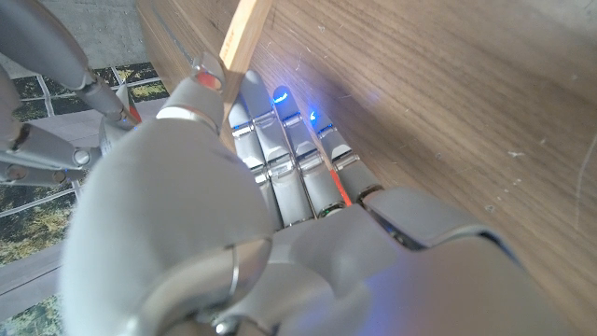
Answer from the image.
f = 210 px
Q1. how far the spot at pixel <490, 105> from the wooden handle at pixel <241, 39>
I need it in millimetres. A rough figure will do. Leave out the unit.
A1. 153

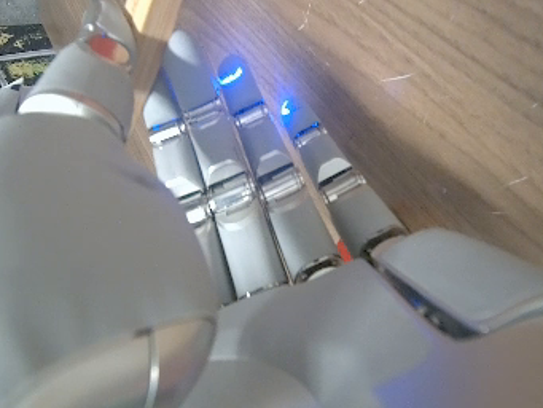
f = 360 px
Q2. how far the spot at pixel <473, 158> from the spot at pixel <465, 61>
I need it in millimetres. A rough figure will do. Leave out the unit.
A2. 38

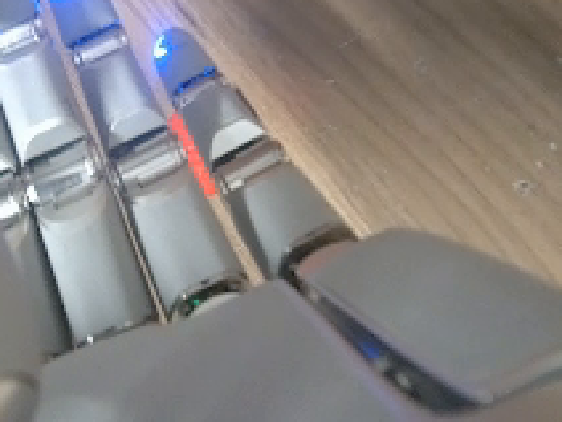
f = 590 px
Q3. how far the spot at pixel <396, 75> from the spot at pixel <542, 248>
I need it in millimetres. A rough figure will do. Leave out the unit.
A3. 65

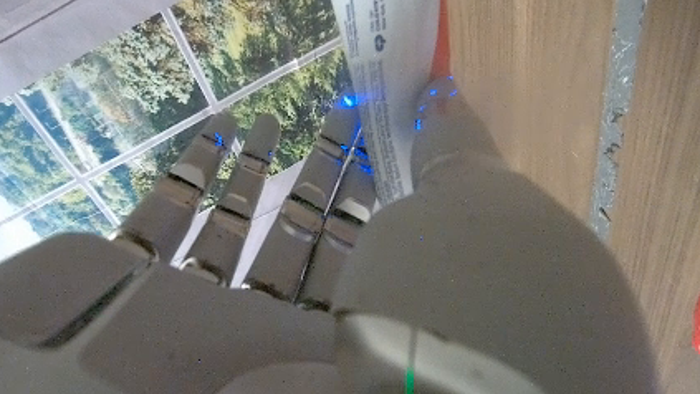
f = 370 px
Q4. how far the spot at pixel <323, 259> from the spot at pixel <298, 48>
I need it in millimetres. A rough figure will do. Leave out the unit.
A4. 383

